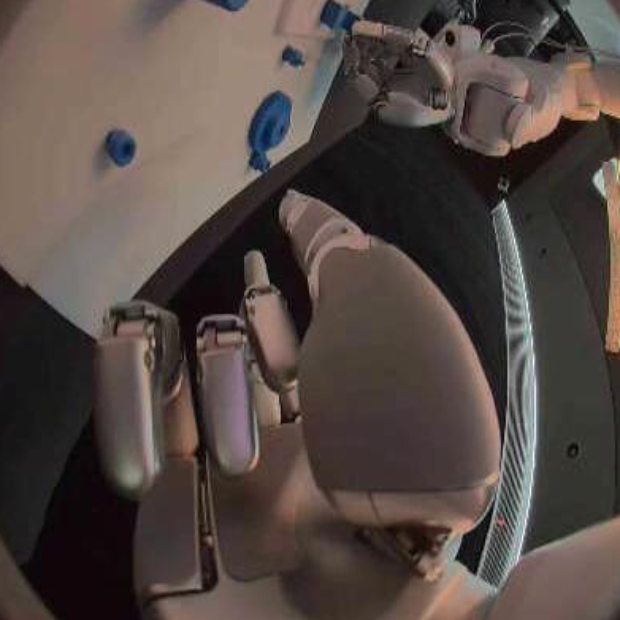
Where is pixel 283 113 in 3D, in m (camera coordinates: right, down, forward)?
(-0.030, -0.170, 0.192)

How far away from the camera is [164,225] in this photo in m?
0.161

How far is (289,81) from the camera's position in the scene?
0.180 meters

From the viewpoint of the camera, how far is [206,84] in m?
0.103

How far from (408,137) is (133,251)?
1.895 m

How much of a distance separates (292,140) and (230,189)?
5.08 inches

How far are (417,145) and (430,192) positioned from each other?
495 mm

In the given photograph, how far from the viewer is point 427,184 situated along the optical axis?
1225mm

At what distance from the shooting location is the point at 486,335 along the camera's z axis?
975 millimetres

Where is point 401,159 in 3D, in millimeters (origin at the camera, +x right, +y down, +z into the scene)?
(616, -806, 1213)

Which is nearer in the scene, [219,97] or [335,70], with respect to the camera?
[219,97]

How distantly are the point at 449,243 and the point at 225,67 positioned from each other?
1.349 m

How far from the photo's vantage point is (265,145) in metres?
0.207

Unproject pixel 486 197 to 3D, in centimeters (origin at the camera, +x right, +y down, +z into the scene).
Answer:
(188.0, -94.2, 168.2)

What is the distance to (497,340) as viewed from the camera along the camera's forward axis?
3.295ft

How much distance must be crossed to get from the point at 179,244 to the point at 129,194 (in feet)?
0.326

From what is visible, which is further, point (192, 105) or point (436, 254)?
point (436, 254)

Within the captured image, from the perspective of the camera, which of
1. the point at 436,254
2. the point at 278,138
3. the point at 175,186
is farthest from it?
the point at 436,254

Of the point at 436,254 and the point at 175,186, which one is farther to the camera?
the point at 436,254

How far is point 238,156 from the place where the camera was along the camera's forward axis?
20.2 cm

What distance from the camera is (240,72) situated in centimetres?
12.0

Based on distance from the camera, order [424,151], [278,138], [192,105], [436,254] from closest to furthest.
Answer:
[192,105] → [278,138] → [436,254] → [424,151]

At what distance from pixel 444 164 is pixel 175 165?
210.7 centimetres
